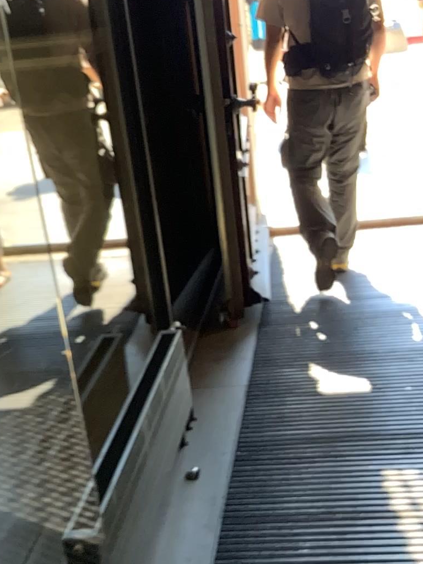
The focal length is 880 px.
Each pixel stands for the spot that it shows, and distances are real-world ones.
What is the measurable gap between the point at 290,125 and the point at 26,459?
200cm

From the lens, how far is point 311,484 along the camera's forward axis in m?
2.66

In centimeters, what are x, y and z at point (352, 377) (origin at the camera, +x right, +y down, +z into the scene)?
(53, 36, 331)

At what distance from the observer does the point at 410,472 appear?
2649mm

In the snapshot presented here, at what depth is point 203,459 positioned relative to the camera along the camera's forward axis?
2839mm

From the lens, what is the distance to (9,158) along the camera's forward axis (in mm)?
3933

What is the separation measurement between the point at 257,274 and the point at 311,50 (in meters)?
1.03

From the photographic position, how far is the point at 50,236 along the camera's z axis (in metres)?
4.06

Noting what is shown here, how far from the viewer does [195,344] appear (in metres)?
3.78

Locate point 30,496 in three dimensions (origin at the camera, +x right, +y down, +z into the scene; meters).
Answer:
(-0.58, 0.69, 2.81)

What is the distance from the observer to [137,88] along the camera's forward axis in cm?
328

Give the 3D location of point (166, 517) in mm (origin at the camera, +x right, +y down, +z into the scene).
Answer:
(-132, 691, 2567)

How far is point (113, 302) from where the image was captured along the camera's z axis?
411 centimetres

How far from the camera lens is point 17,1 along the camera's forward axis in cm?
368
